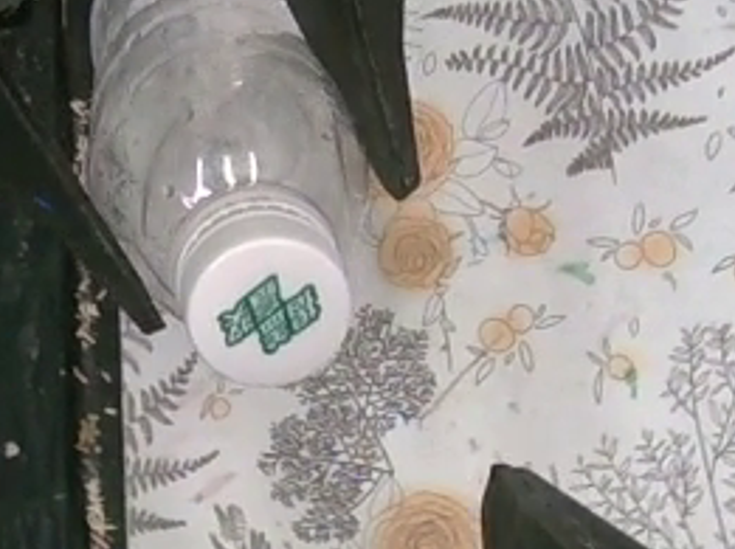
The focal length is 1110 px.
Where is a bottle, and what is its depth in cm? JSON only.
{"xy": [226, 170], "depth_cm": 21.3}
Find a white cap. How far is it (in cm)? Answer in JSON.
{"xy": [257, 280], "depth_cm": 18.7}
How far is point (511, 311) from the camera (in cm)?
38.2
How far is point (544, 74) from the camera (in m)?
0.401
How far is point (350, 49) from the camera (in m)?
0.223
